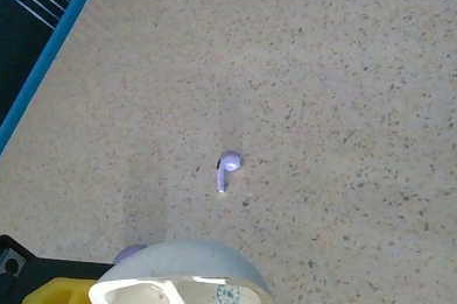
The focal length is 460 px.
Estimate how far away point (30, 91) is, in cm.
72.8
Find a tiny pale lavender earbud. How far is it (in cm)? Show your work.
Position in the image: (229, 169)
Edge pixels: (216, 182), (236, 152)
Size in pixels = sqrt((236 - 216)^2 + (182 - 152)^2) = 36 px
Real size ≈ 2.8 cm
Distance from the camera = focal length * real size / size in pixels = 460 * 2.8 / 36 = 35.8 cm
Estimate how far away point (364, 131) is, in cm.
29.8
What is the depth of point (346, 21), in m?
0.348
